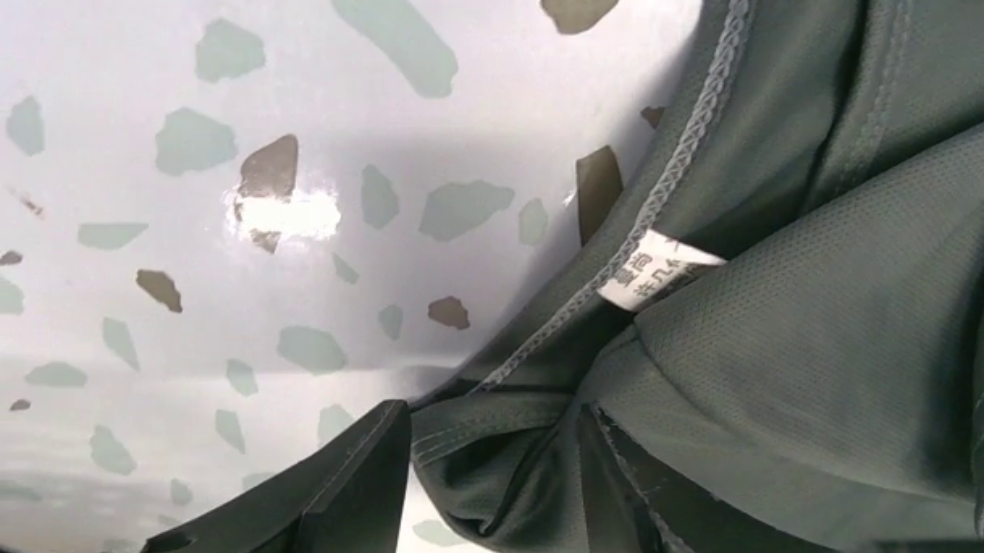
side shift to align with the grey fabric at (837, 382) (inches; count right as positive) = +3.4
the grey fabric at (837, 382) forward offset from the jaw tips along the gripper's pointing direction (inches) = 0.4
